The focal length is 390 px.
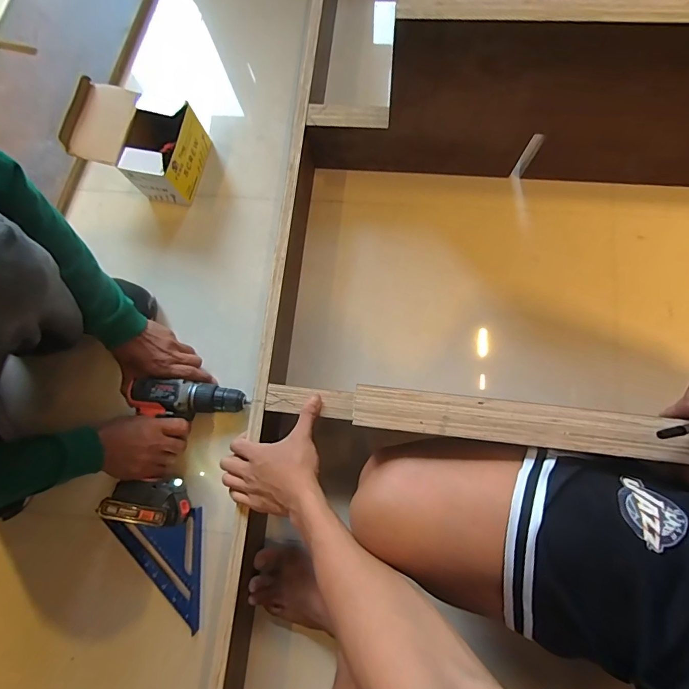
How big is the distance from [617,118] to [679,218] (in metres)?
0.261

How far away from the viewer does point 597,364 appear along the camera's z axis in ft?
2.068

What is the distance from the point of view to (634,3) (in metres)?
0.419

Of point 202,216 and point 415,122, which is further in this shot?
point 202,216

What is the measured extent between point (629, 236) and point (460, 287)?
30.5 cm

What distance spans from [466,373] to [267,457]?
360mm

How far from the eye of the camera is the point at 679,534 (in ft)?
1.009

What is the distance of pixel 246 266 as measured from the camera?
740 mm

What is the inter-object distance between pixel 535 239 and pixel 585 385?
27.2cm

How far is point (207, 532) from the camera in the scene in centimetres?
63.5

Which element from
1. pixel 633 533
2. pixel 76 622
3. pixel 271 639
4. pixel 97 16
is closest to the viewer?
pixel 633 533

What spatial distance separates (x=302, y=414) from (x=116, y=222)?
1.788 feet

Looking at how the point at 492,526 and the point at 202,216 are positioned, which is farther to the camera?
the point at 202,216

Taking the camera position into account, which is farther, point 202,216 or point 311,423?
point 202,216

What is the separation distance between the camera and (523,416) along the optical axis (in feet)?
1.168

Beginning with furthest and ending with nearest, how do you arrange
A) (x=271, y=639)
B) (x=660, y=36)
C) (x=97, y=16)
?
(x=97, y=16) > (x=271, y=639) > (x=660, y=36)

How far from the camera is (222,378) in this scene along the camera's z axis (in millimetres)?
683

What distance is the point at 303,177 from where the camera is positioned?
0.724 meters

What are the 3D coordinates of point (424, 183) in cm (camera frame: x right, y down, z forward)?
(15.1, -30.7, 73.5)

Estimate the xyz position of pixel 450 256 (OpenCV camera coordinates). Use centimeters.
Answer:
(19.6, -16.5, 71.9)

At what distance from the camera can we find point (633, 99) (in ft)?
1.684

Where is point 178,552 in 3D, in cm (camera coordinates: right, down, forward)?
(-27.1, 33.9, 63.5)

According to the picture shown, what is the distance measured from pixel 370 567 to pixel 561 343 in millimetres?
502
